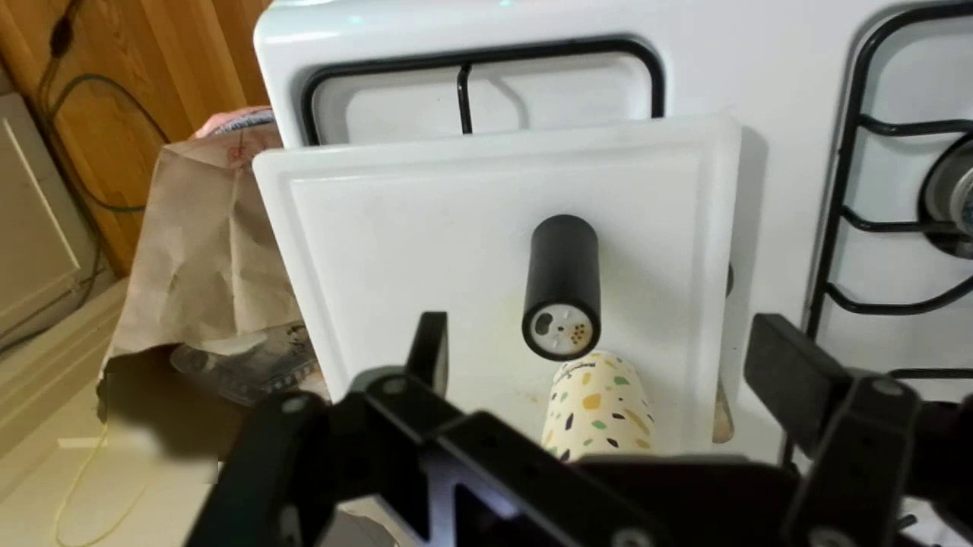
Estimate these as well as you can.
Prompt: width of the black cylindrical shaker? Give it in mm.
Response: It's about 36 mm across.

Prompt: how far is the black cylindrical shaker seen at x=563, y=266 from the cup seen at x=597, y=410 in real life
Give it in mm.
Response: roughly 93 mm

